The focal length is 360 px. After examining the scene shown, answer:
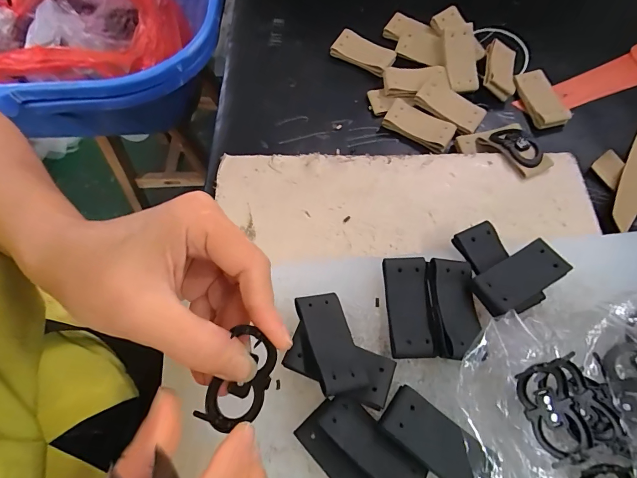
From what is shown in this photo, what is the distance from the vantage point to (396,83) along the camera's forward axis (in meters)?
0.349

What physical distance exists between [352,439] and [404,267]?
0.103 meters

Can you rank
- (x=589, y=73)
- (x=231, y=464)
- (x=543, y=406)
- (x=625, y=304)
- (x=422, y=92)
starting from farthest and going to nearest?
(x=589, y=73) > (x=422, y=92) > (x=625, y=304) > (x=543, y=406) > (x=231, y=464)

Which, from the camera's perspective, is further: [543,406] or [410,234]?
[410,234]

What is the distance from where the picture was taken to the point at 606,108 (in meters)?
0.357

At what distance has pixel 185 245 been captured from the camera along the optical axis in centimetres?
16.1

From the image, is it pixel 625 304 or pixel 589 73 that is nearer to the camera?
pixel 625 304

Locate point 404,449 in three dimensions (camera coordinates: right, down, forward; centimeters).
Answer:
(4.6, 11.2, 19.1)

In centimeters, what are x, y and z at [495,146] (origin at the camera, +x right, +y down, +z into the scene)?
(15.1, -7.9, 30.6)

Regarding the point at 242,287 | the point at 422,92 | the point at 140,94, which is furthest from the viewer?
the point at 140,94

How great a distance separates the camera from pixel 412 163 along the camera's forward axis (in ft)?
0.984

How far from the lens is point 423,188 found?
289 millimetres

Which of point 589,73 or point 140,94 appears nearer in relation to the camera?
point 589,73

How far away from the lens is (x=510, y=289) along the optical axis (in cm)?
21.4

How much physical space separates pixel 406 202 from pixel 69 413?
29.9 cm

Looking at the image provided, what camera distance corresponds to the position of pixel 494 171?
298mm

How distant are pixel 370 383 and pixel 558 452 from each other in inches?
3.93

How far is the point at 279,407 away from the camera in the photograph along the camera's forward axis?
204mm

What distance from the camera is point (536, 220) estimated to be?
0.920 feet

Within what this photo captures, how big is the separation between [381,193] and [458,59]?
0.582 ft

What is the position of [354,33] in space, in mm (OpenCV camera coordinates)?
(37, -212, 371)

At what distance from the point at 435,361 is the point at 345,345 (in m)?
0.056

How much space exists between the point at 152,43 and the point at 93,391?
0.416 meters
